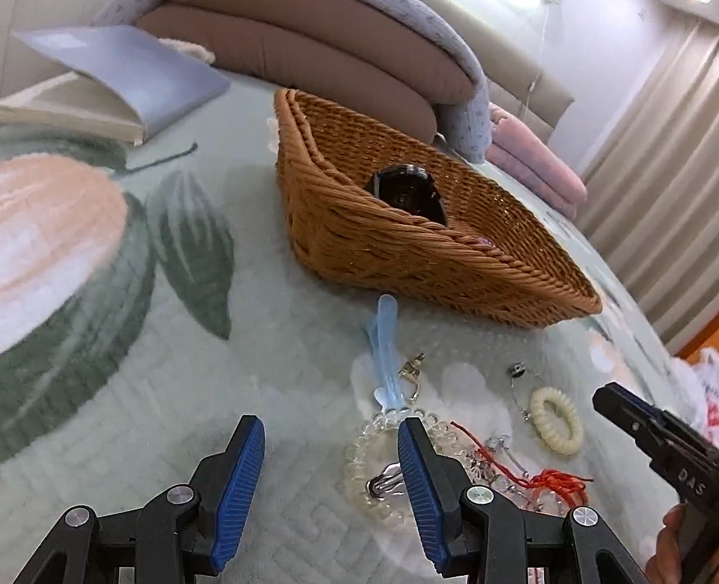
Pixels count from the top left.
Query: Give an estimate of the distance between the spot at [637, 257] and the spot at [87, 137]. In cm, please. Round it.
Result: about 222 cm
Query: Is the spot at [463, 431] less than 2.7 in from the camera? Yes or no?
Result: no
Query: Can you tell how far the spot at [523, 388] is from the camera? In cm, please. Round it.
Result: about 23 cm
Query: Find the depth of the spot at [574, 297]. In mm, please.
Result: about 233 mm
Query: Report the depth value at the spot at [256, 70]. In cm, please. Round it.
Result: about 53 cm
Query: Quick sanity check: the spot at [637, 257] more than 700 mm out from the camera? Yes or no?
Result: yes
